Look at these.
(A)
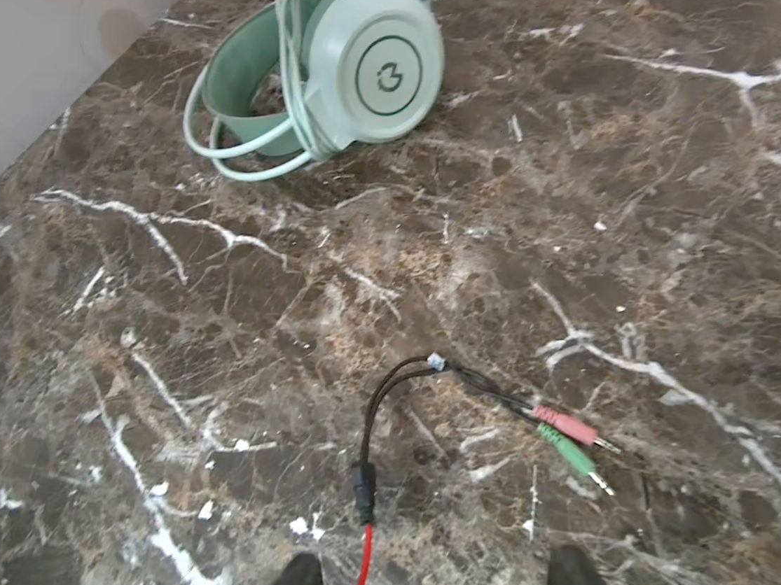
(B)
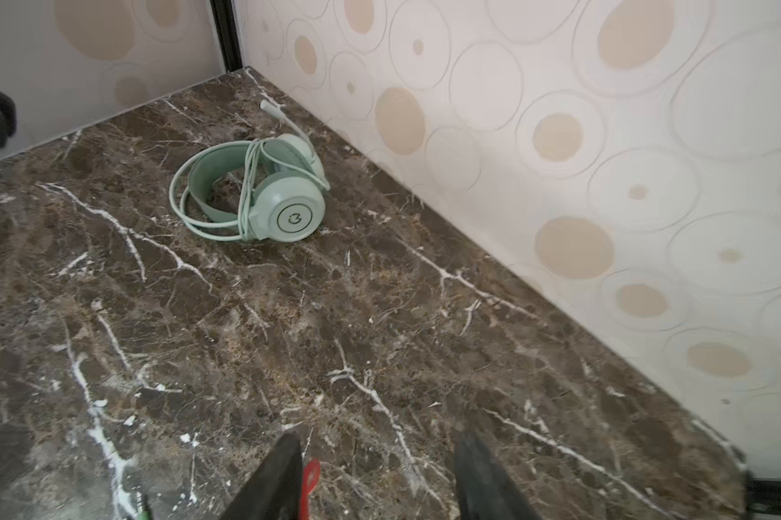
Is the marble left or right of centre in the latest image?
left

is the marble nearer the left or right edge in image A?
right

